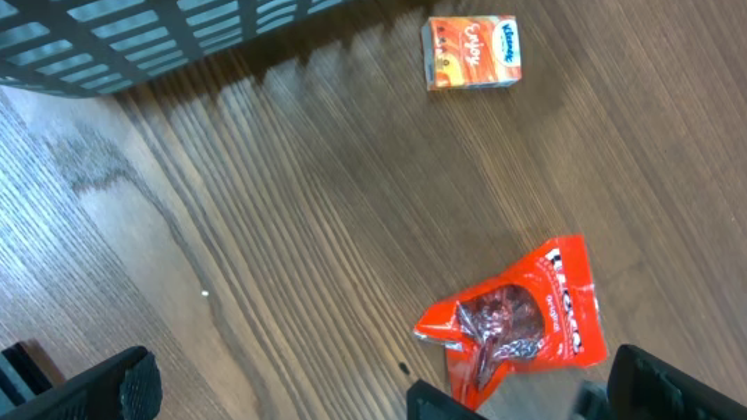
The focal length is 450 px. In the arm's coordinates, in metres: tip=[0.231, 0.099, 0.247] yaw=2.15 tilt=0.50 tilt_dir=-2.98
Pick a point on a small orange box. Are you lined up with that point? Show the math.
Small orange box: at (472, 43)
Where the gripper would land: (308, 254)
Offset right in the picture ≈ 0.120 m
Offset up in the picture ≈ 0.164 m
Picture right, in the arm's axes = (cos(yaw), sin(yaw)) = (cos(2.15), sin(2.15)) = (-0.547, 0.837)
Picture up, in the arm's axes = (-sin(yaw), cos(yaw)) = (-0.837, -0.547)
Move = offset right * picture right + offset up * picture up = 0.120 * (-0.547, 0.837) + 0.164 * (-0.837, -0.547) = (-0.203, 0.011) m
Goal = tip + move = (0.231, 0.099) + (-0.203, 0.011) = (0.028, 0.110) m
Distance to move = sqrt((-0.203)^2 + 0.011^2) = 0.203 m
Lined up (within 0.02 m)? 0.203 >= 0.02, so no
